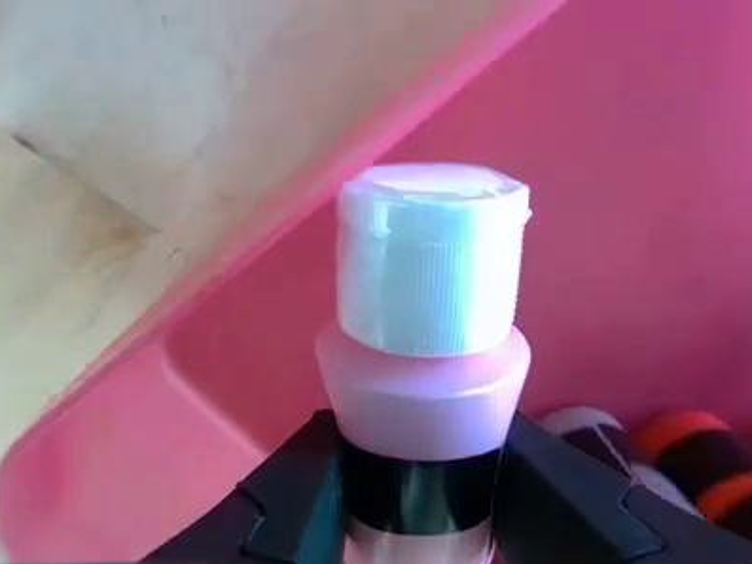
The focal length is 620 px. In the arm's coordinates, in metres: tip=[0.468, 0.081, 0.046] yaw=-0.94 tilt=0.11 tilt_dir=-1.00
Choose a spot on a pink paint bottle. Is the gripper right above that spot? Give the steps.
Pink paint bottle: at (421, 349)
Going straight down, the gripper lands at: (429, 441)
Error right in the picture: about -0.005 m
Error up in the picture: about 0.025 m
Picture right, in the arm's axes = (cos(yaw), sin(yaw)) = (cos(-0.94), sin(-0.94)) = (0.590, -0.808)
Picture up, in the arm's axes = (-sin(yaw), cos(yaw)) = (0.808, 0.590)
Move = error right * picture right + error up * picture up = -0.005 * (0.590, -0.808) + 0.025 * (0.808, 0.590) = (0.017, 0.019) m
Goal = tip + move = (0.468, 0.081) + (0.017, 0.019) = (0.485, 0.100) m
Length of the move = sqrt(0.017^2 + 0.019^2) = 0.025 m
Lined up (within 0.02 m)? 0.025 >= 0.02, so no
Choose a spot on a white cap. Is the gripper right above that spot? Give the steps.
White cap: at (434, 216)
Going straight down, the gripper lands at: (429, 441)
Error right in the picture: about -0.005 m
Error up in the picture: about 0.043 m
Picture right, in the arm's axes = (cos(yaw), sin(yaw)) = (cos(-0.94), sin(-0.94)) = (0.590, -0.808)
Picture up, in the arm's axes = (-sin(yaw), cos(yaw)) = (0.808, 0.590)
Move = error right * picture right + error up * picture up = -0.005 * (0.590, -0.808) + 0.043 * (0.808, 0.590) = (0.032, 0.029) m
Goal = tip + move = (0.468, 0.081) + (0.032, 0.029) = (0.500, 0.110) m
Length of the move = sqrt(0.032^2 + 0.029^2) = 0.043 m
Lined up (within 0.02 m)? 0.043 >= 0.02, so no
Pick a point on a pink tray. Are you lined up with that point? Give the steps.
Pink tray: at (711, 290)
Going straight down, the gripper lands at: (429, 441)
Error right in the picture: about 0.086 m
Error up in the picture: about 0.010 m
Picture right, in the arm's axes = (cos(yaw), sin(yaw)) = (cos(-0.94), sin(-0.94)) = (0.590, -0.808)
Picture up, in the arm's axes = (-sin(yaw), cos(yaw)) = (0.808, 0.590)
Move = error right * picture right + error up * picture up = 0.086 * (0.590, -0.808) + 0.010 * (0.808, 0.590) = (0.059, -0.064) m
Goal = tip + move = (0.468, 0.081) + (0.059, -0.064) = (0.527, 0.017) m
Length of the move = sqrt(0.059^2 + (-0.064)^2) = 0.087 m
Lined up (within 0.02 m)? 0.087 >= 0.02, so no
